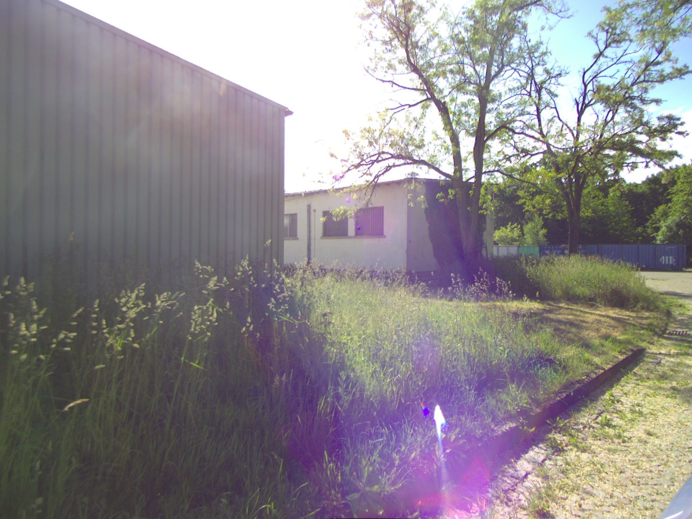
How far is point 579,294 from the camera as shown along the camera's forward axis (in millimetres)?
13383

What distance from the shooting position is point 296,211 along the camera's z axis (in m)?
23.9

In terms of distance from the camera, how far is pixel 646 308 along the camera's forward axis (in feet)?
38.8

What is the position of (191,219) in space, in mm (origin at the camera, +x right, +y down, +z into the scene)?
(-2777, -709, 7900)

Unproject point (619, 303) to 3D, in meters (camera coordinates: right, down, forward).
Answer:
(8.17, 1.28, 12.45)

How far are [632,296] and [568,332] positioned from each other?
6.24 m

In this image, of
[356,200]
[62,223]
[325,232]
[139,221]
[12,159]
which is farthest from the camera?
[325,232]

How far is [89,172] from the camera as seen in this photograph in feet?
21.7

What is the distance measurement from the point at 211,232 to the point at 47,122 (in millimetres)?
2912

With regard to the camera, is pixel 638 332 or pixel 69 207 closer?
pixel 69 207

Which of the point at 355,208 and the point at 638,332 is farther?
the point at 355,208

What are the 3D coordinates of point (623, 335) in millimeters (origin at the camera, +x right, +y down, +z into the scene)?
(5191, 1373, 7796)

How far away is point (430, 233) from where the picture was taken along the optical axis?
20.5 metres

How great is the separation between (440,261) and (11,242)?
1780 cm

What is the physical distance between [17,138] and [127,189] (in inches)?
58.9

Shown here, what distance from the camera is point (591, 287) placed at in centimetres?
1340

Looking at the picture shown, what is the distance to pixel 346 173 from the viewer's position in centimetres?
1617

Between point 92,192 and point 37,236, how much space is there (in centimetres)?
94

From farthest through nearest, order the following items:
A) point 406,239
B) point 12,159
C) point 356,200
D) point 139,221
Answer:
point 356,200 > point 406,239 > point 139,221 > point 12,159

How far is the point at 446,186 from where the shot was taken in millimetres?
21475

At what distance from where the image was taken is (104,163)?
6.78 m

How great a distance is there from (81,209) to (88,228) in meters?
0.28

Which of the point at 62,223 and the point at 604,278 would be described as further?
the point at 604,278
